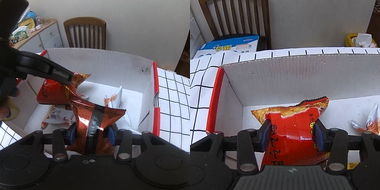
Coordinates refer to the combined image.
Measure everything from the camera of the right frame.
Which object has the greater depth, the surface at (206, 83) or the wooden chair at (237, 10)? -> wooden chair at (237, 10)
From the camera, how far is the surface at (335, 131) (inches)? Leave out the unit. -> 4.0
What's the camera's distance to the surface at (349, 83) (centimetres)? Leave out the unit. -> 21.5
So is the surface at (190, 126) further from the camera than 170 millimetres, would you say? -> yes
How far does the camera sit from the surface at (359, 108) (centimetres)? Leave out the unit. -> 24.1
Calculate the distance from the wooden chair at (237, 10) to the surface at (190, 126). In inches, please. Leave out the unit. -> 31.3
